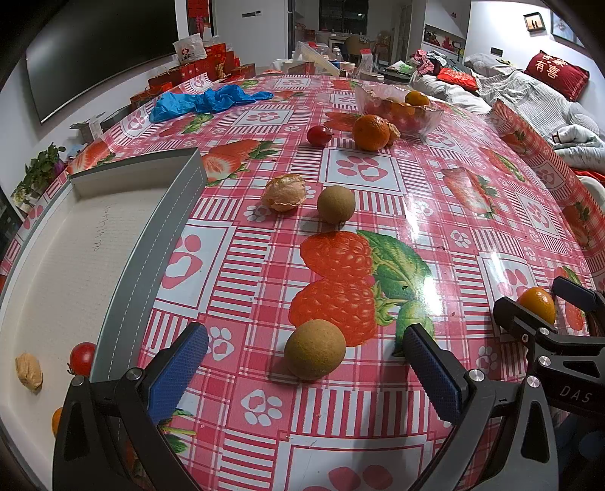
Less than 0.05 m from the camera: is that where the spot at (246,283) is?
No.
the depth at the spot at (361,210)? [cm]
16.7 cm.
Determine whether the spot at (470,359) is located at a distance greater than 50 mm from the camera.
Yes.
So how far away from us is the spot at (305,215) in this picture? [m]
0.162 m.
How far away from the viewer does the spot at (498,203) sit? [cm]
18.6 cm.
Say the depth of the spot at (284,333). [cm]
11.4 cm.
